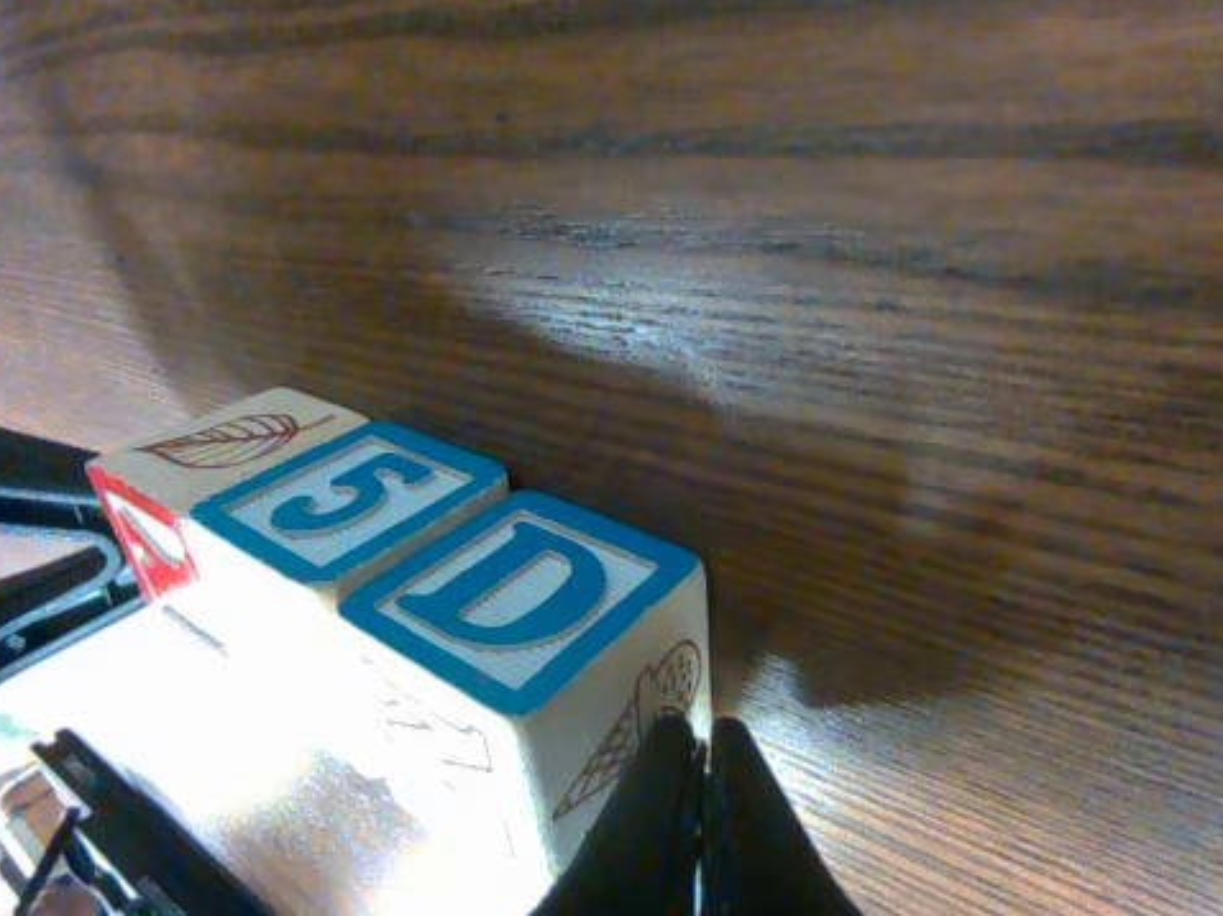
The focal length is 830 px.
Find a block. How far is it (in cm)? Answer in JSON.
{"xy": [533, 623], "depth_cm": 8.6}
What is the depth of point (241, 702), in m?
0.25
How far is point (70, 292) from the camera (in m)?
0.18
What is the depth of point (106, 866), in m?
0.42
